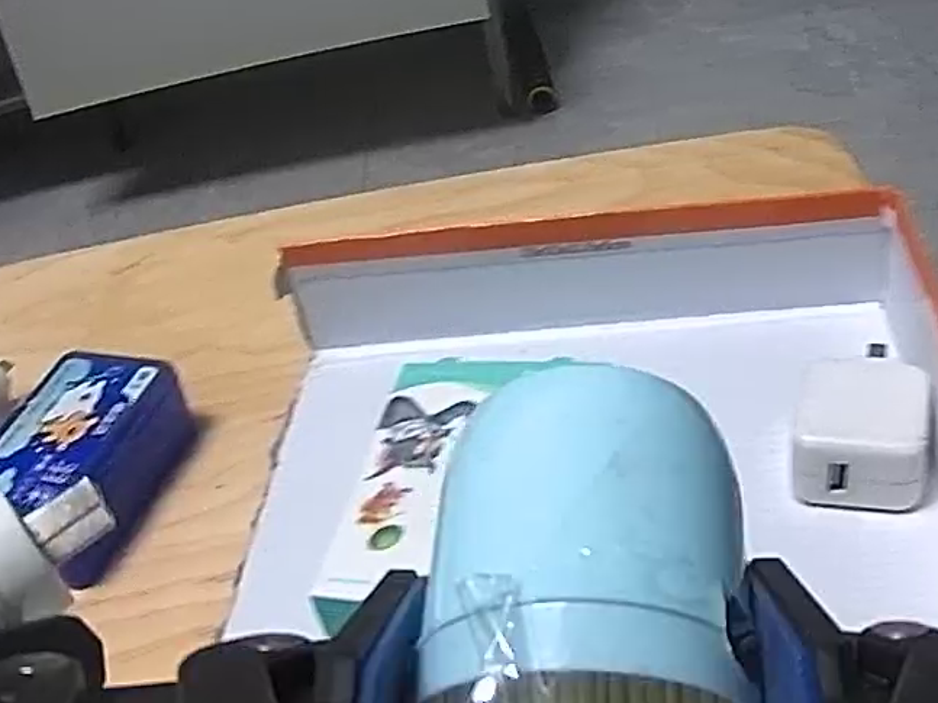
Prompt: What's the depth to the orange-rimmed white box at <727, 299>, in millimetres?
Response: 389 mm

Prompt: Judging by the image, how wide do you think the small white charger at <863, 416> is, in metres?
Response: 0.040 m

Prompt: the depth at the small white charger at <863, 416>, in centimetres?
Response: 30.7 cm

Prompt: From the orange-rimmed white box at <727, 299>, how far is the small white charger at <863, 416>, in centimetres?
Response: 9.5 cm

